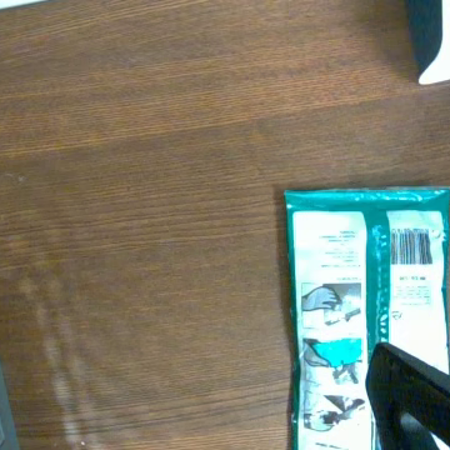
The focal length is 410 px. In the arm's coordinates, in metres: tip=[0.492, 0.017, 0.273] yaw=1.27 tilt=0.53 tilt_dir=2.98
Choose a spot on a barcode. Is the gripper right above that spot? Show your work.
Barcode: pixel (409, 239)
Spot straight below the gripper: (192, 282)
Error right in the image ≈ 0.186 m
Error up in the image ≈ 0.041 m
Image right, in the arm's axes = (cos(yaw), sin(yaw)) = (cos(1.27), sin(1.27)) = (0.296, 0.955)
Image up, in the arm's axes = (-sin(yaw), cos(yaw)) = (-0.955, 0.296)
Move = error right × image right + error up × image up = 0.186 × (0.296, 0.955) + 0.041 × (-0.955, 0.296) = (0.016, 0.190) m
Target = tip + move = (0.492, 0.017) + (0.016, 0.190) = (0.508, 0.207) m
Length of the move = √(0.016² + 0.190²) = 0.191 m
Lined up (within 0.02 m)? 0.191 ≥ 0.02, so no
